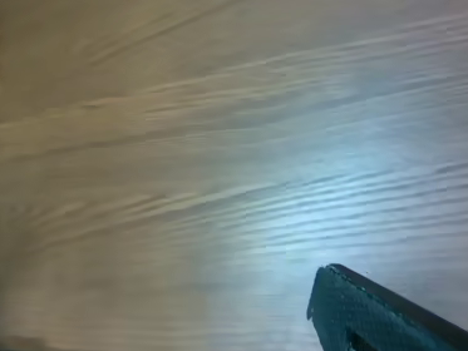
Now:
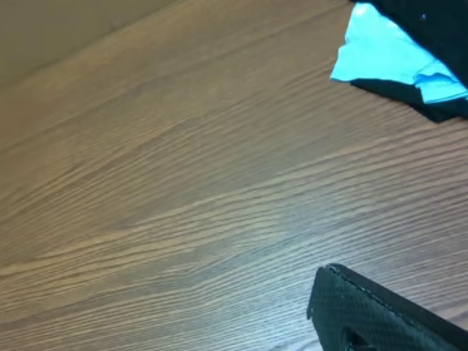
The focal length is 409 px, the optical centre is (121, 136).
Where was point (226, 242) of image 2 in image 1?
[297, 94]
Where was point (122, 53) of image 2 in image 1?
out of view
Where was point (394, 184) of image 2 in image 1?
out of view
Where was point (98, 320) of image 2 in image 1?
[174, 146]
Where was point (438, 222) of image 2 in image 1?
out of view
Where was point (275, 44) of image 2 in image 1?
out of view
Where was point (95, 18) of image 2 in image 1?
out of view
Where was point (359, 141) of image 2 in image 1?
[454, 10]
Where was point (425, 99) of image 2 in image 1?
out of view
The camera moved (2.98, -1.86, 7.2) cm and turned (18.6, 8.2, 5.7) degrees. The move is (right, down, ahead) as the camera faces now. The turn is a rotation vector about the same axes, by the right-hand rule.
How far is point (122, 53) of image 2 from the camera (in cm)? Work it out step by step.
In image 1: out of view, so can't triangulate
Estimated depth ~ 68.0 cm
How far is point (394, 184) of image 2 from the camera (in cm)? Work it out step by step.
In image 1: out of view, so can't triangulate
Estimated depth ~ 38.9 cm
